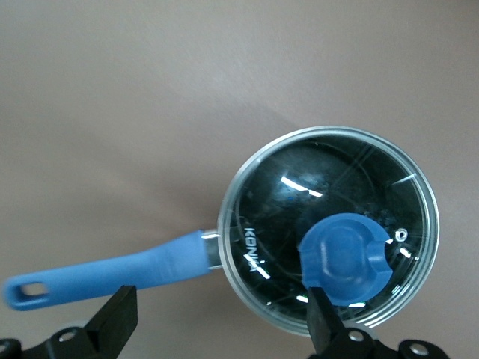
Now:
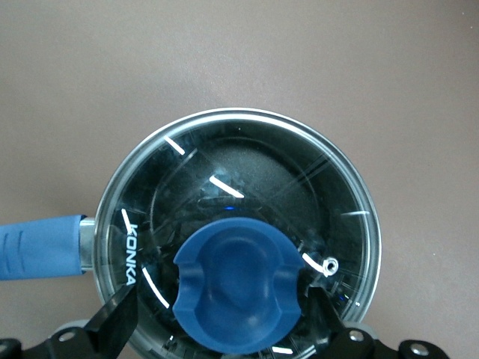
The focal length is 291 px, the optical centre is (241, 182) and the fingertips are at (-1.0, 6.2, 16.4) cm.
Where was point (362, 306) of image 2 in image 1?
[429, 260]
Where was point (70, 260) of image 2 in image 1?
[202, 264]
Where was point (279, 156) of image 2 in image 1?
[333, 151]
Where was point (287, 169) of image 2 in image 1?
[342, 160]
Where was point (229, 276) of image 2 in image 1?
[335, 254]
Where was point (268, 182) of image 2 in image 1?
[329, 175]
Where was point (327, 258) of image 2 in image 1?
[398, 229]
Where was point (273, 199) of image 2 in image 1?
[341, 189]
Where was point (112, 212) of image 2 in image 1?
[229, 223]
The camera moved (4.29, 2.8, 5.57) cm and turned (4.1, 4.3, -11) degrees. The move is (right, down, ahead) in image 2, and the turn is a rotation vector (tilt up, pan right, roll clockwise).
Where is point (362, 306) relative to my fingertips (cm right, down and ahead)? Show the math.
In image 1: (429, 260)
Lens distortion: small, but the point shifts too little to triangulate reliably
Depth ≈ 18.6 cm
Right of the camera = (x - centre x) * depth / focal length = (362 - 241) * 18.6 / 291 = 7.7 cm
Down from the camera = (y - centre y) * depth / focal length = (306 - 182) * 18.6 / 291 = 7.9 cm
Offset = (right, down, depth) - fingertips = (7.7, 7.9, 18.6) - (-1.0, 6.2, 16.4) = (8.7, 1.7, 2.2) cm
If I closed now, would that point be between the fingertips? no
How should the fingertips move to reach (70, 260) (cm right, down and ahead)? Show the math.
In image 1: (202, 264)
Lens distortion: small
With the camera's turn undone = (202, 264) rotated by (-4.1, -4.3, 11) degrees = (161, 277)
Shift in x = 161 - 70 = 91 px
Pixels from centre = 161 - 241 = -80 px
Depth = (focal length * move right - pixels from centre * move ahead) / shift = (291 * 4.29 - (-80) * 5.57) / 91 = (1248.39 - (-445.6)) / 91 = 1693.99 / 91 = 18.6 cm
Right of the camera = (x - centre x) * depth / focal length = (70 - 241) * 18.6 / 291 = -10.9 cm
Down from the camera = (y - centre y) * depth / focal length = (260 - 182) * 18.6 / 291 = 5.0 cm
Offset = (right, down, depth) - fingertips = (-10.9, 5.0, 18.6) - (-1.0, 6.2, 16.4) = (-9.9, -1.2, 2.2) cm
If I closed now, would that point be between the fingertips? no
